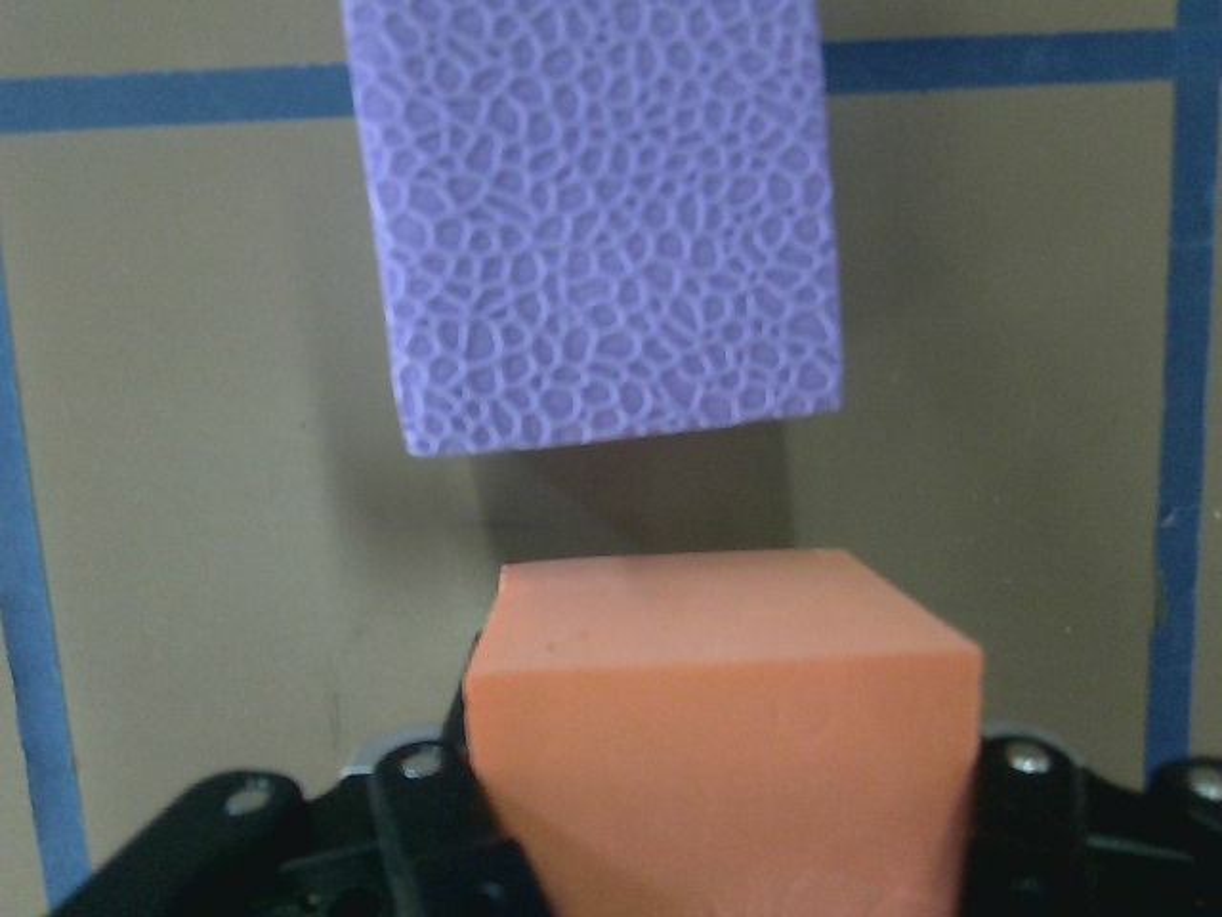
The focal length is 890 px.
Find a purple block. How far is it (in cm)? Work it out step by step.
Location: (613, 211)
Edge pixels: (374, 230), (831, 195)
Apparent size = √((831 − 374)² + (230 − 195)²) = 458 px
Actual size ≈ 5.7 cm
Depth = focal length × actual size ÷ apparent size = 890 × 5.7 ÷ 458 = 11.1 cm
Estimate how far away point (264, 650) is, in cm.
18.4
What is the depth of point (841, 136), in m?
0.175
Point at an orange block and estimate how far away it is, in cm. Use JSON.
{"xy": [728, 725], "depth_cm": 10.8}
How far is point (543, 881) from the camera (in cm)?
8.0
